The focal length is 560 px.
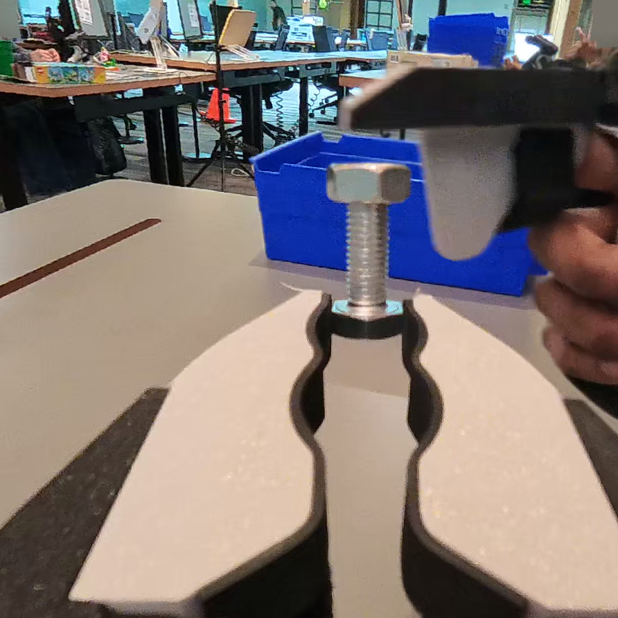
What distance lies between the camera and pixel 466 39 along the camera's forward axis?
2275mm

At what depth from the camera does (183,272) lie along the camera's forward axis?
56.7cm

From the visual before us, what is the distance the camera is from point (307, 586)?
7.1 centimetres

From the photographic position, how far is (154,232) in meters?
0.670

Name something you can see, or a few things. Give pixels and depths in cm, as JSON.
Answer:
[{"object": "silver hex bolt", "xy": [368, 231], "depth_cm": 12.2}, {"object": "grey table", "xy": [67, 396], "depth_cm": 37.1}, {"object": "blue bin", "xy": [304, 216], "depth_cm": 56.0}, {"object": "nut", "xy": [366, 308], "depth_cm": 12.5}]

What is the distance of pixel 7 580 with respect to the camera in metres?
0.067

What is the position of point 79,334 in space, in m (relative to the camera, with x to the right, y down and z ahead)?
(-0.170, 0.023, 0.446)

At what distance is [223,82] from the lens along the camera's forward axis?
3.449 meters

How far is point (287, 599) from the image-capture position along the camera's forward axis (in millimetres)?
70

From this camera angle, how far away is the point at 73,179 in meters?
3.176
